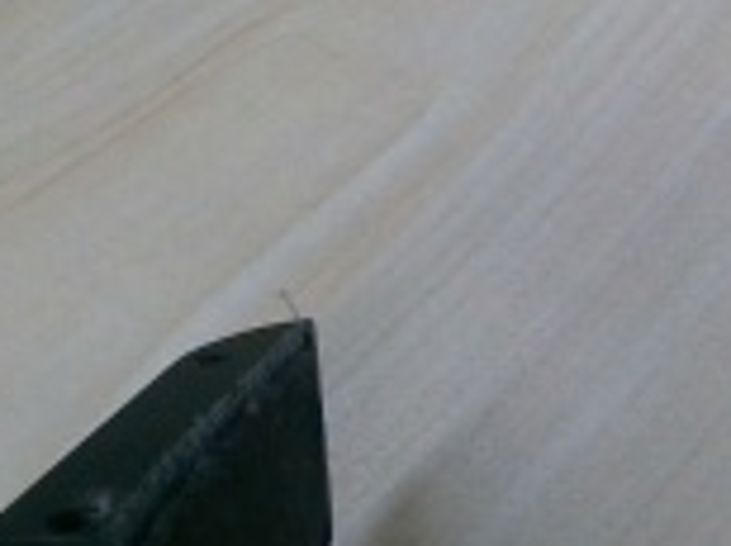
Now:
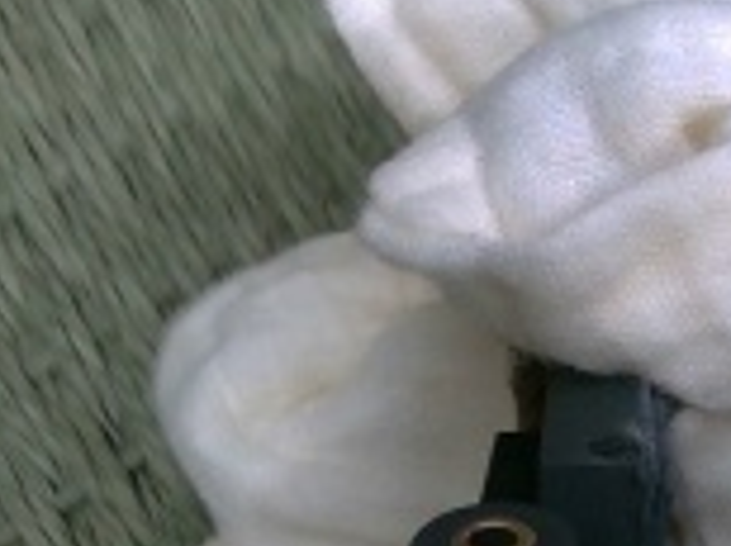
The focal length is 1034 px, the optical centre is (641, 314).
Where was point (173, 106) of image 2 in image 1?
out of view
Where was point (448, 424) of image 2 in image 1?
out of view
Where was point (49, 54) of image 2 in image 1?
out of view
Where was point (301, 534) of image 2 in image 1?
out of view
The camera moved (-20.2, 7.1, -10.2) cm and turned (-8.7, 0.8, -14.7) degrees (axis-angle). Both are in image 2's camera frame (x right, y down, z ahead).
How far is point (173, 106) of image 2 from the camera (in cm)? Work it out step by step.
Match in image 1: out of view, so can't triangulate
Depth ≈ 17.8 cm
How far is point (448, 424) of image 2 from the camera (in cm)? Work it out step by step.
Match in image 1: out of view, so can't triangulate
Depth ≈ 11.2 cm
